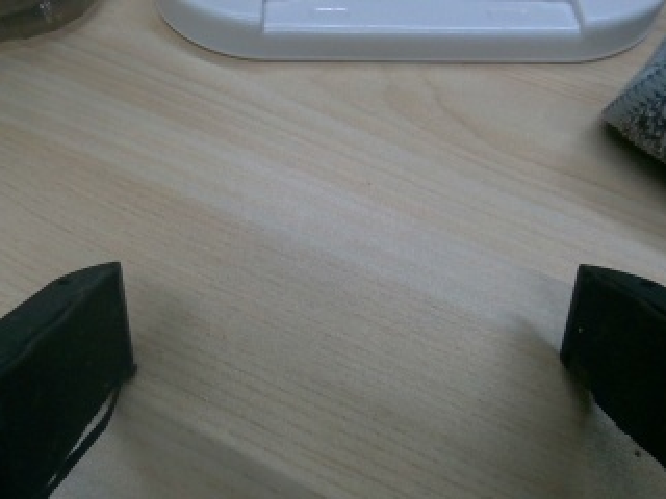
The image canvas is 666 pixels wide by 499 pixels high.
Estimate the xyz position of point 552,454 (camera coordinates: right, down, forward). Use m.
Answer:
(0.043, 0.041, 0.092)

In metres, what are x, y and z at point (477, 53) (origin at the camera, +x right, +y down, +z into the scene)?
(0.043, -0.059, 0.139)

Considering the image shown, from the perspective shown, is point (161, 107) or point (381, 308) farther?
point (161, 107)

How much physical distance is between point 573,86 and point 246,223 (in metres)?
0.11

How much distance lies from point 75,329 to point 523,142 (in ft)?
0.39

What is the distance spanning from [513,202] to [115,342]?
0.323 feet

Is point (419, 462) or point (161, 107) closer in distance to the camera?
point (419, 462)

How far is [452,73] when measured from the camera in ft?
0.46

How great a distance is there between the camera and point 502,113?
133 mm

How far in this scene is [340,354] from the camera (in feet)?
0.32

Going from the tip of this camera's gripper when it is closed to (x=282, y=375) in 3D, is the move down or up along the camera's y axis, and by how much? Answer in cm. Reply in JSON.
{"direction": "down", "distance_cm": 1.8}

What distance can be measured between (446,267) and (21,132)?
0.12 metres

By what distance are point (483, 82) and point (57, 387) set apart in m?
0.13

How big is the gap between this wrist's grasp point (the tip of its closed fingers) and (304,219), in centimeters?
1.8

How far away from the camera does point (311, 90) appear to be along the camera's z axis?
13.4cm

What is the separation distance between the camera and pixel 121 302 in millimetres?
77

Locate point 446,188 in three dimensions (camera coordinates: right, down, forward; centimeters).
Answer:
(2.9, -1.6, 12.0)

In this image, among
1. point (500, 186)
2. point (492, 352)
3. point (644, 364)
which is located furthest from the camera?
point (500, 186)

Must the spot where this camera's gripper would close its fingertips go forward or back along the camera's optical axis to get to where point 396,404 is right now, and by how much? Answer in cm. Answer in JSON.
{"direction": "back", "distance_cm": 1.9}

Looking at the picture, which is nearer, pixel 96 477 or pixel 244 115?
pixel 96 477

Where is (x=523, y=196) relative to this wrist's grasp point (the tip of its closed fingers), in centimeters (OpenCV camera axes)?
(4.7, -2.2, 0.8)

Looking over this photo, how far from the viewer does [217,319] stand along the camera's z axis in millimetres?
100

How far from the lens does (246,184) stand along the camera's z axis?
118mm

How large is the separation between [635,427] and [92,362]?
87 mm

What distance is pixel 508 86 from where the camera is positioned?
139mm

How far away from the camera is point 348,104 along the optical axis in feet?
0.43

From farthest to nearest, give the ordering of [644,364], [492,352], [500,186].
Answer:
[500,186] → [492,352] → [644,364]
